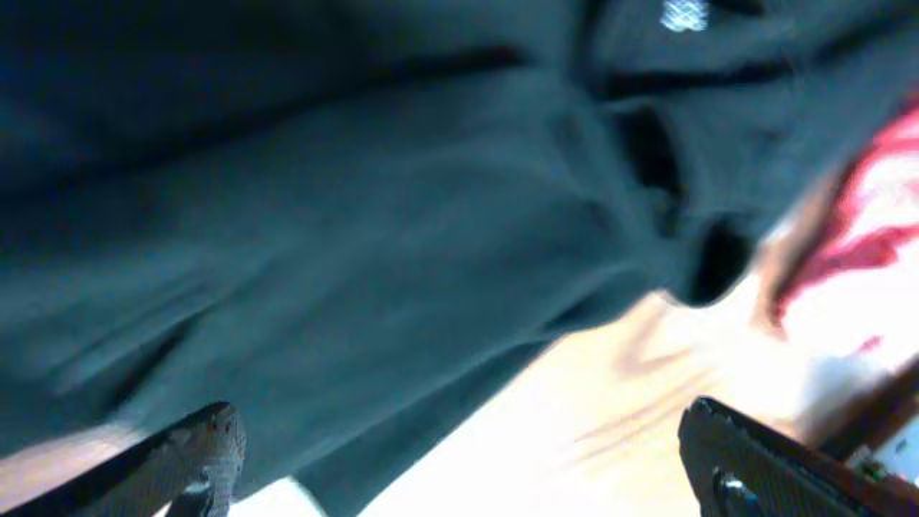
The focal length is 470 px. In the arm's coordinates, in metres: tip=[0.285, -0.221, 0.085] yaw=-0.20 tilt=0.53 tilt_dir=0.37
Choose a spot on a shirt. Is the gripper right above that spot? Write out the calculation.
Shirt: at (359, 216)
Going straight down, the gripper lands at: (351, 307)
Offset right in the picture ≈ 0.004 m
Offset up in the picture ≈ 0.036 m
Picture right, in the arm's axes = (cos(yaw), sin(yaw)) = (cos(-0.20), sin(-0.20)) = (0.980, -0.199)
Picture up, in the arm's axes = (-sin(yaw), cos(yaw)) = (0.199, 0.980)
Move = offset right · picture right + offset up · picture up = 0.004 · (0.980, -0.199) + 0.036 · (0.199, 0.980) = (0.011, 0.034) m
Goal = tip + move = (0.285, -0.221) + (0.011, 0.034) = (0.296, -0.187) m
Distance to move = √(0.011² + 0.034²) = 0.036 m
Lined up (within 0.02 m)? 0.036 ≥ 0.02, so no
